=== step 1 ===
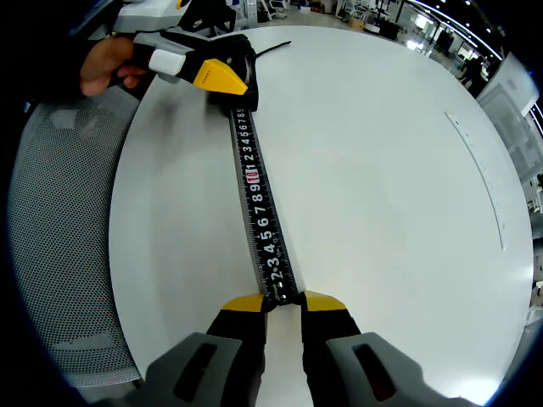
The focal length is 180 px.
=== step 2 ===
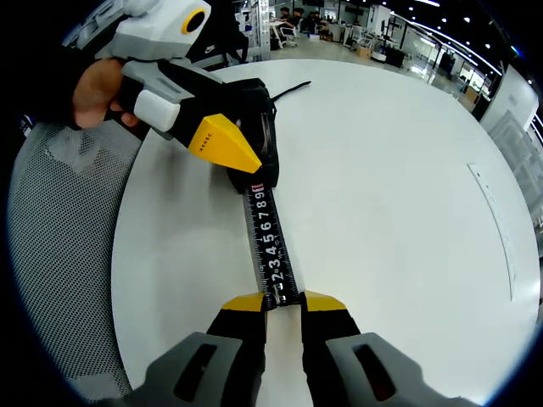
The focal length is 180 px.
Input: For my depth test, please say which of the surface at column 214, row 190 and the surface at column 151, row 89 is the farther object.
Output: the surface at column 214, row 190
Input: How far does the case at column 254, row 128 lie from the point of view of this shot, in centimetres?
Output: 12.7 centimeters
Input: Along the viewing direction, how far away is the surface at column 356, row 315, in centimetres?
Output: 11.5 centimeters
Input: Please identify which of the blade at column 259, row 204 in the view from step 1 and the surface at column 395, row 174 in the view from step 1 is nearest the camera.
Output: the blade at column 259, row 204 in the view from step 1
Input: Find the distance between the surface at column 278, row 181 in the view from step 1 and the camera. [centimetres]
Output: 15.7 centimeters
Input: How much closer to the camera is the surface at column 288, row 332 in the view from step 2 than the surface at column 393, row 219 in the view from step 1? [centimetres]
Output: 3.4 centimeters
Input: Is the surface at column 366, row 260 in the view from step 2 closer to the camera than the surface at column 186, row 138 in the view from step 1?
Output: yep
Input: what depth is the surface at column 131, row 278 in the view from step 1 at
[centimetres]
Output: 12.6 centimeters
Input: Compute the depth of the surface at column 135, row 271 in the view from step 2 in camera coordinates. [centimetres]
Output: 13.1 centimeters
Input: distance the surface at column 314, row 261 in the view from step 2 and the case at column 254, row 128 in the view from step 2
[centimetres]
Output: 11.4 centimeters
